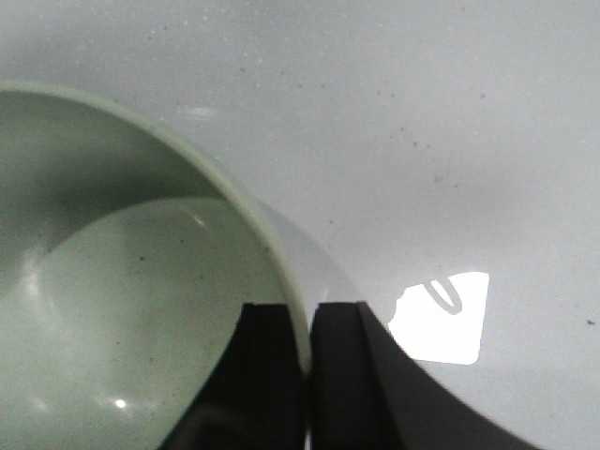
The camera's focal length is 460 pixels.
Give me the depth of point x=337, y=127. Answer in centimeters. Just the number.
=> 16.1
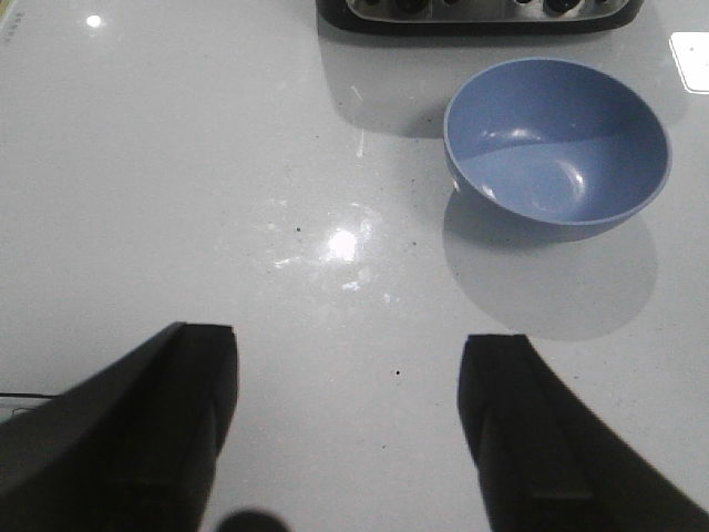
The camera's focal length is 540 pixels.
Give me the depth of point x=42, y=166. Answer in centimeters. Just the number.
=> 39.8
